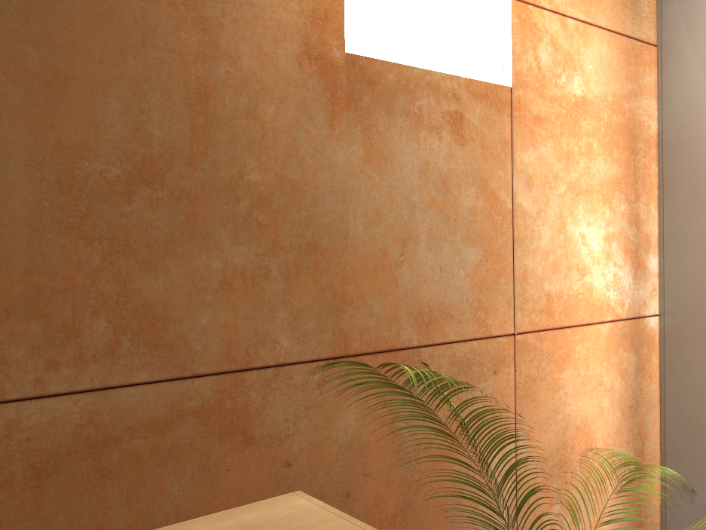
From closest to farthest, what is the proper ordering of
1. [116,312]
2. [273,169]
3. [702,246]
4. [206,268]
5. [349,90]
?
1. [116,312]
2. [206,268]
3. [273,169]
4. [349,90]
5. [702,246]

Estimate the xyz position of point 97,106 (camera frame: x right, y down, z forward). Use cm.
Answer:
(-47, -29, 123)

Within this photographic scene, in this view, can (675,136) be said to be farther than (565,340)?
Yes

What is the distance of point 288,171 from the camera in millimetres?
1476

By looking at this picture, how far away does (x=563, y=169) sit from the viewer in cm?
208

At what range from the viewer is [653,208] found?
2.40 meters

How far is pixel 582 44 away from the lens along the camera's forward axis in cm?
214

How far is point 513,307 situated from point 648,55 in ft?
3.73

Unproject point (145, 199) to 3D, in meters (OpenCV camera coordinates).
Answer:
(-0.40, -0.13, 1.28)

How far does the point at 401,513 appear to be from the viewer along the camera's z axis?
168cm

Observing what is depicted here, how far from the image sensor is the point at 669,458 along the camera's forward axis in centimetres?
241

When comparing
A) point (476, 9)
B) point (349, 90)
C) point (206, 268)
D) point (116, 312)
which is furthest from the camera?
point (476, 9)

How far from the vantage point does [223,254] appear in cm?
138

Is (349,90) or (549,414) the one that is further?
(549,414)

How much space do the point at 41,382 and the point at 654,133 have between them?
215 centimetres

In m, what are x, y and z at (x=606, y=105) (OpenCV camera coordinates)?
(0.84, -0.53, 2.22)

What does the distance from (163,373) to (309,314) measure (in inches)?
14.0

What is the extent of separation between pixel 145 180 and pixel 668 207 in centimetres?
189

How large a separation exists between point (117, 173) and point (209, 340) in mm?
374

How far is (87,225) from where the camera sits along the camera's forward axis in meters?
1.22

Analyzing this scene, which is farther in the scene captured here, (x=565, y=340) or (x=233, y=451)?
(x=565, y=340)

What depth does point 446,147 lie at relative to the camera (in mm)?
1771

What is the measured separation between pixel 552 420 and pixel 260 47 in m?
1.39
